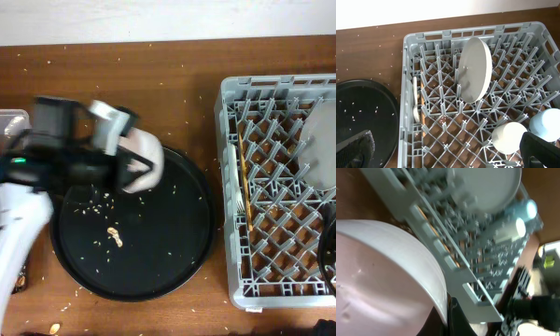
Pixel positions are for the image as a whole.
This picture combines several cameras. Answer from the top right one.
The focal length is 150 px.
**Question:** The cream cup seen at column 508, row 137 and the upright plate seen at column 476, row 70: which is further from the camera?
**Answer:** Of the cream cup seen at column 508, row 137 and the upright plate seen at column 476, row 70, the camera is farther from the upright plate.

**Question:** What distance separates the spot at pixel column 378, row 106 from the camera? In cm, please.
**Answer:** The estimated depth of the spot at pixel column 378, row 106 from the camera is 50.6 cm.

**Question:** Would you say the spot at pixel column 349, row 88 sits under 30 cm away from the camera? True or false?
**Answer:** False

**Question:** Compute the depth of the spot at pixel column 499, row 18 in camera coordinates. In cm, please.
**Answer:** The range from the camera to the spot at pixel column 499, row 18 is 70.8 cm.

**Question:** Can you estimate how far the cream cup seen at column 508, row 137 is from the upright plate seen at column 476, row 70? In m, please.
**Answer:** Measured point to point, the upright plate seen at column 476, row 70 and the cream cup seen at column 508, row 137 are 0.189 m apart.

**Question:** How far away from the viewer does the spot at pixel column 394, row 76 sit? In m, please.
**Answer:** The camera sees the spot at pixel column 394, row 76 at a depth of 0.569 m.

